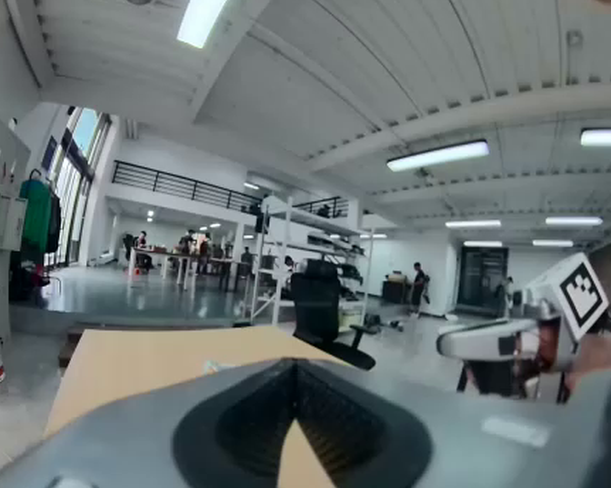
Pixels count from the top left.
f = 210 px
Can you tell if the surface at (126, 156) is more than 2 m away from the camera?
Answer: yes
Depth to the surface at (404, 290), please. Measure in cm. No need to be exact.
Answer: approximately 556 cm
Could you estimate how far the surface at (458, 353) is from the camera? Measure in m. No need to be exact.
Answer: approximately 0.18 m
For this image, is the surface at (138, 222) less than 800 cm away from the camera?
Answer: yes
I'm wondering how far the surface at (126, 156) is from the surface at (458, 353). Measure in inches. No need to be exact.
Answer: approximately 301 in
